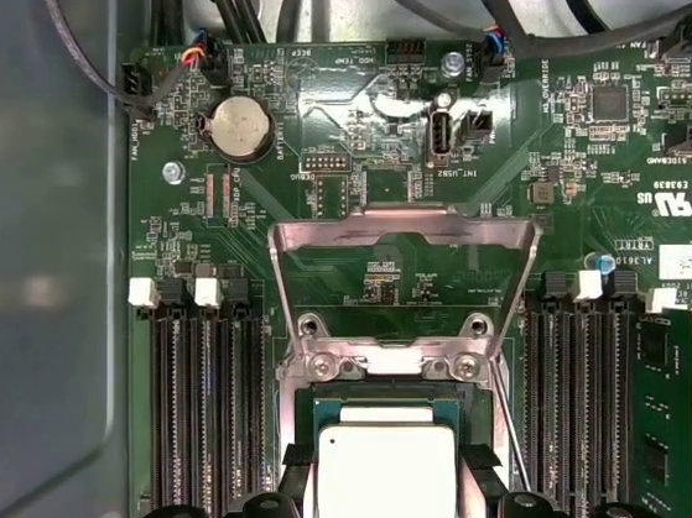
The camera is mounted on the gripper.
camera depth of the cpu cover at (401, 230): 16.0 cm.
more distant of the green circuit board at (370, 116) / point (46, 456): The green circuit board at (370, 116).
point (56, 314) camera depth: 13.5 cm.
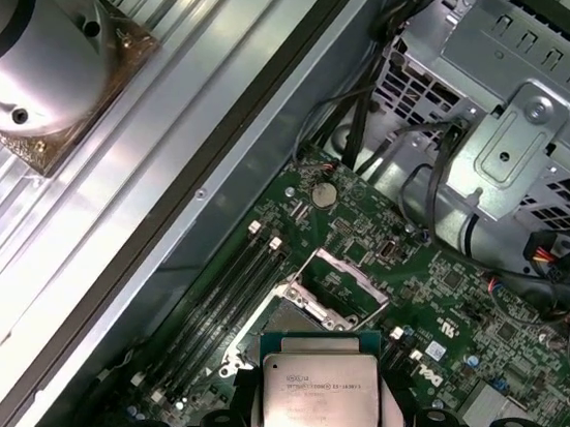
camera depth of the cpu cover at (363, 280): 32.3 cm.
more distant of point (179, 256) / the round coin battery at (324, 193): The round coin battery at (324, 193).
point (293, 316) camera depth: 32.1 cm.
